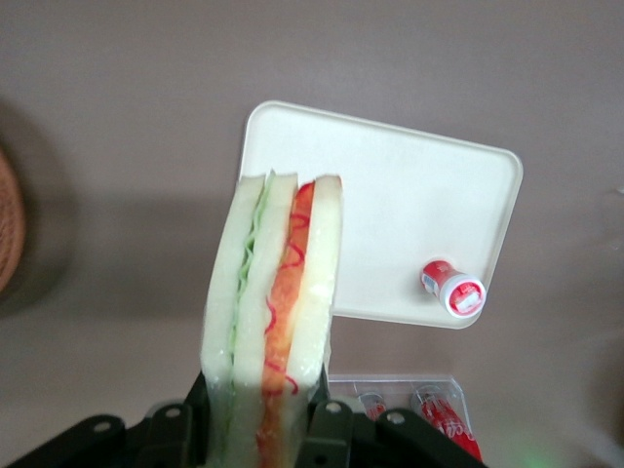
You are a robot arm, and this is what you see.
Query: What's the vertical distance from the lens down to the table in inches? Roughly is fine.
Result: 19 inches.
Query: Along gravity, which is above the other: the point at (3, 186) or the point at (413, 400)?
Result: The point at (3, 186).
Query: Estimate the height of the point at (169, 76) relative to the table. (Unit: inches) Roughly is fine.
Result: 0 inches.
